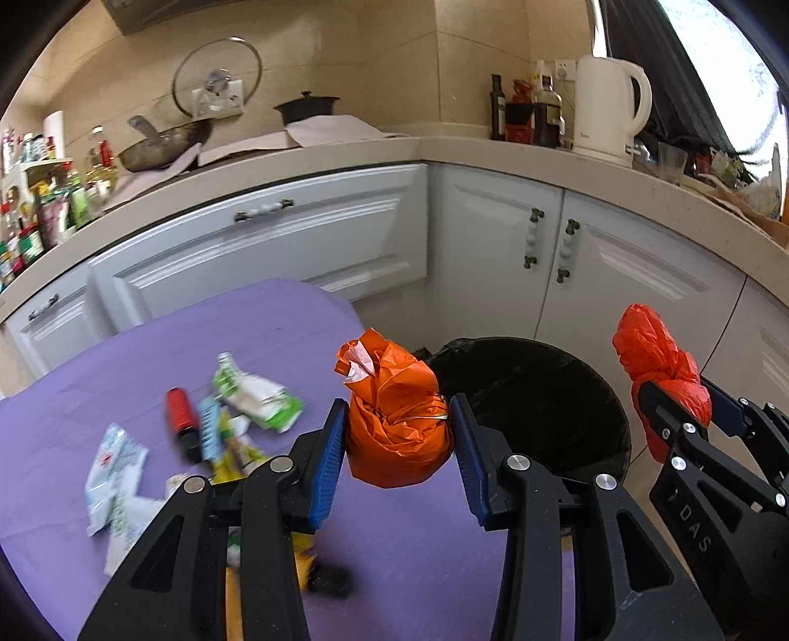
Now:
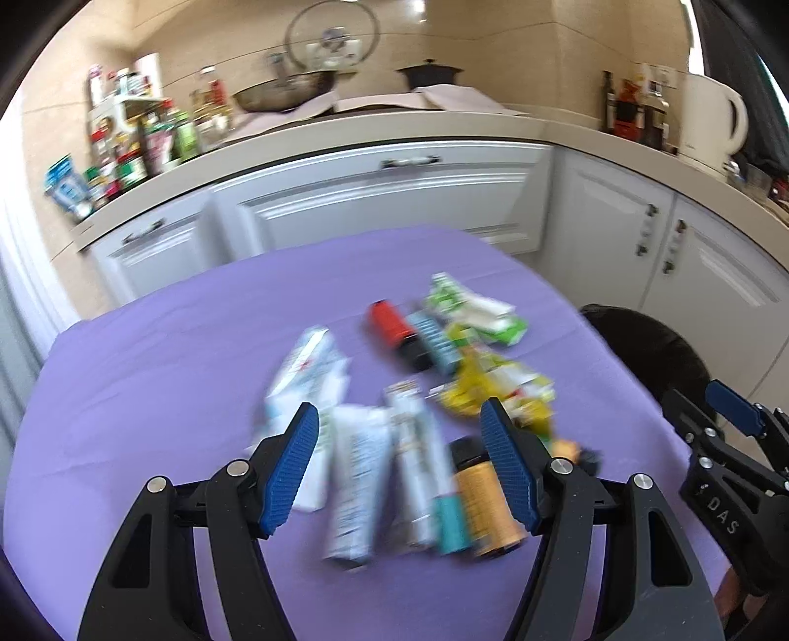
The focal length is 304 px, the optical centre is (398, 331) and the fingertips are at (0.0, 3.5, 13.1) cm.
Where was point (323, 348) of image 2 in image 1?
[123, 442]
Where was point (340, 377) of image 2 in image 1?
[140, 468]
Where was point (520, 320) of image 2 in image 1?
[293, 401]
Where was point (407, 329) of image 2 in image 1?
[188, 419]
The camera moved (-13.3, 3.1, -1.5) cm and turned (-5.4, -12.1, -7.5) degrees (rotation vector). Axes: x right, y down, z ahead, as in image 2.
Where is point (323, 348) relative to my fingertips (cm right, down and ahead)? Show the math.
Same point in image 1: (123, 442)
Lens distortion: too large to triangulate
Depth ≈ 21.1 cm
Right of the camera ≈ -5.4 cm
Down from the camera ≈ 1.2 cm
Offset = (right, down, depth) − fingertips = (-5.4, 1.2, 21.1) − (0.0, 3.5, 13.1) = (-5.4, -2.3, 8.0) cm
Between the fingers? no
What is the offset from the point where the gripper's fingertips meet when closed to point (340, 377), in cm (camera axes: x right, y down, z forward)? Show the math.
Same point in image 1: (140, 468)
Lens distortion: too large to triangulate
Depth ≈ 21.0 cm
Right of the camera ≈ -4.1 cm
Down from the camera ≈ 3.3 cm
Offset = (right, down, depth) − fingertips = (-4.1, 3.3, 21.0) − (0.0, 3.5, 13.1) = (-4.1, -0.2, 7.9) cm
Between the fingers? no
